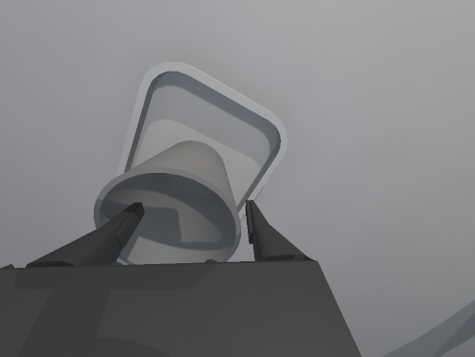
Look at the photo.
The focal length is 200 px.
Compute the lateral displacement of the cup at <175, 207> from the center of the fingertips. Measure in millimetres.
Left 26 millimetres.

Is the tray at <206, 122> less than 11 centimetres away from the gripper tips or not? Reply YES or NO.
YES.

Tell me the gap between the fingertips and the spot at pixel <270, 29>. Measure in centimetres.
13.2 centimetres.

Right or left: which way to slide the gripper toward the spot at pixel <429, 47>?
Right.

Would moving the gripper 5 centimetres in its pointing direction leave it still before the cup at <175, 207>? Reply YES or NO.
NO.

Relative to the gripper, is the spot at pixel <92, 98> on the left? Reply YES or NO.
YES.

